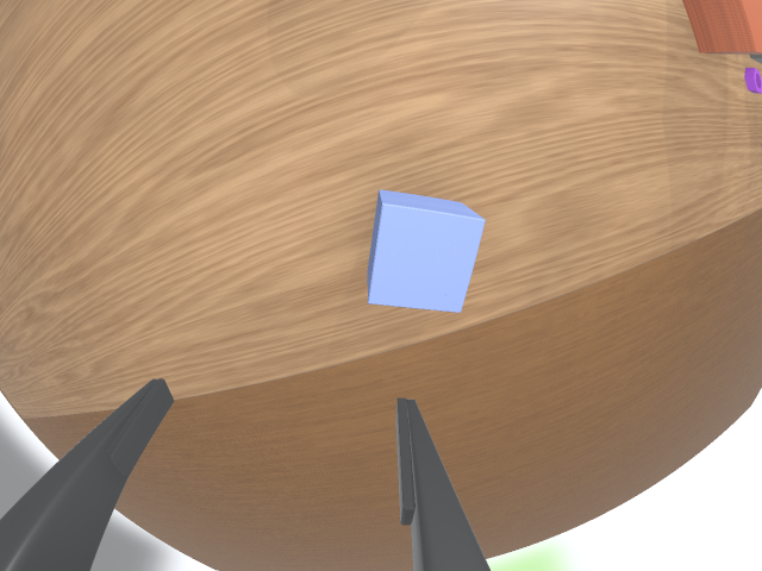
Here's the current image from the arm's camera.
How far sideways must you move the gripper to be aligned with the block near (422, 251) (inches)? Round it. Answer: right by 2 in
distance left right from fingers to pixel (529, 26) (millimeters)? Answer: right by 97 mm
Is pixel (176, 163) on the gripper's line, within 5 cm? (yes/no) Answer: no
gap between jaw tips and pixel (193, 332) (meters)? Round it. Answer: ~0.11 m
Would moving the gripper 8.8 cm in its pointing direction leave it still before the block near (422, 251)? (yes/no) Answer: no
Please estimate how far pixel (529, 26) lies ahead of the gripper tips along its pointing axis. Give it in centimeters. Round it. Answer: ~7 cm
